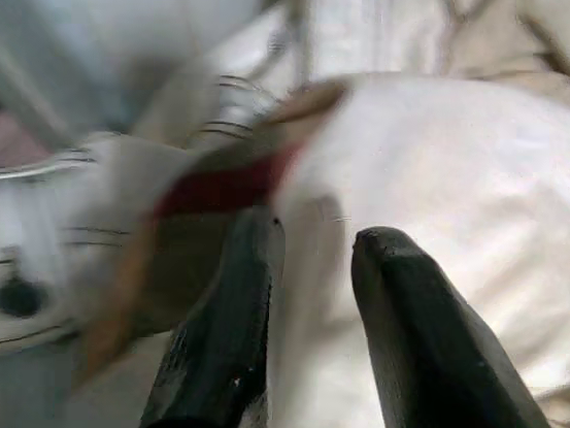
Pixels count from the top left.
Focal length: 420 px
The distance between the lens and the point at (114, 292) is 14.5 centimetres.
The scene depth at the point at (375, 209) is 12.3 centimetres.
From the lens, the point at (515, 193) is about 15.4 centimetres away.
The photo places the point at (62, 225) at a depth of 15.4 centimetres.
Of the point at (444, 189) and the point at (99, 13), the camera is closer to the point at (444, 189).
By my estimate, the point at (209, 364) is 5.9 centimetres from the camera.
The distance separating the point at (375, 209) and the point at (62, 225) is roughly 11.4 centimetres.
